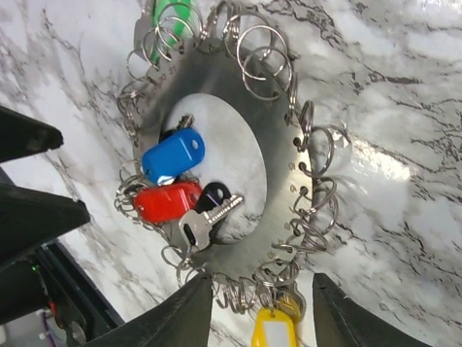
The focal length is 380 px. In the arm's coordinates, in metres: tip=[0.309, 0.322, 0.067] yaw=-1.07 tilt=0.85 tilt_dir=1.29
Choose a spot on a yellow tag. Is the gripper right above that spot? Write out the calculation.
Yellow tag: at (276, 343)
Where the gripper would land: (329, 245)
Gap right in the picture ≈ -0.030 m
Gap up in the picture ≈ -0.065 m
Picture right, in the arm's axes = (cos(yaw), sin(yaw)) = (cos(-1.07), sin(-1.07)) = (0.480, -0.877)
Picture up, in the arm's axes = (-sin(yaw), cos(yaw)) = (0.877, 0.480)
Move = gap right * picture right + gap up * picture up = -0.030 * (0.480, -0.877) + (-0.065) * (0.877, 0.480) = (-0.071, -0.005) m
New position = tip + move = (0.309, 0.322) + (-0.071, -0.005) = (0.238, 0.317) m
Length of the move = sqrt((-0.071)^2 + (-0.005)^2) = 0.071 m
Lined up (within 0.02 m)? 0.071 >= 0.02, so no
